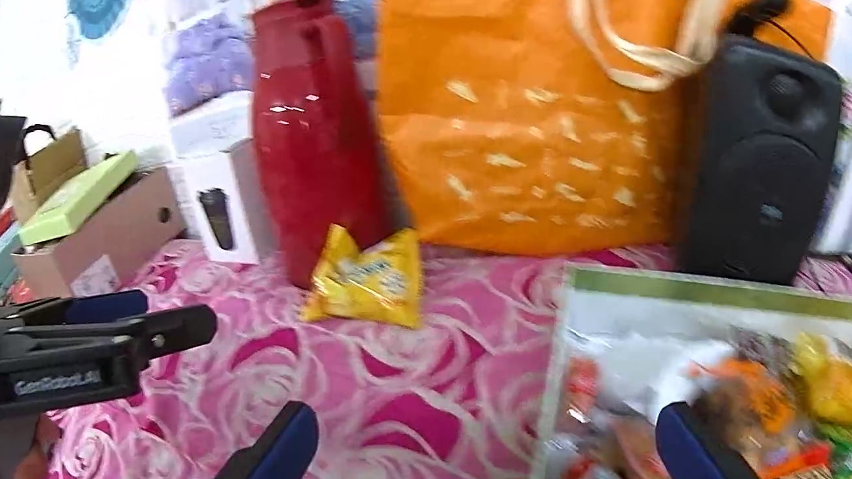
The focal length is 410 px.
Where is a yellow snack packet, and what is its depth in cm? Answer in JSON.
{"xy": [366, 286], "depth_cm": 32.2}
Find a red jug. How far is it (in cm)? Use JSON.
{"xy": [313, 140], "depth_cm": 32.1}
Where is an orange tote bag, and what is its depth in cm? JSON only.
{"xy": [555, 94], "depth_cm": 30.1}
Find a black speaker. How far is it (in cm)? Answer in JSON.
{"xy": [762, 160], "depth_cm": 22.3}
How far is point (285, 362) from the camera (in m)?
0.306
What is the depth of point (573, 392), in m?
0.234
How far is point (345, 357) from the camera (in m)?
0.309
